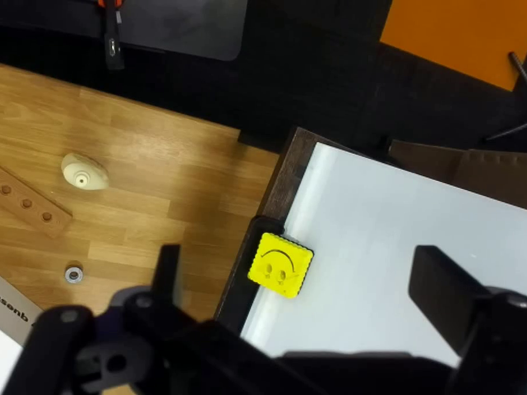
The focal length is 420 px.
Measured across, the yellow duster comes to 5.3 centimetres.
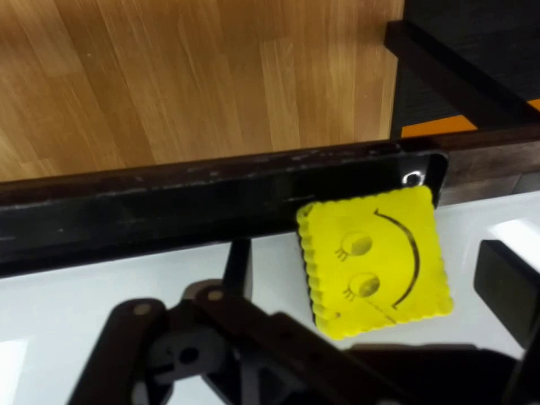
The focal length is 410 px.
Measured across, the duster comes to 5.2 centimetres.
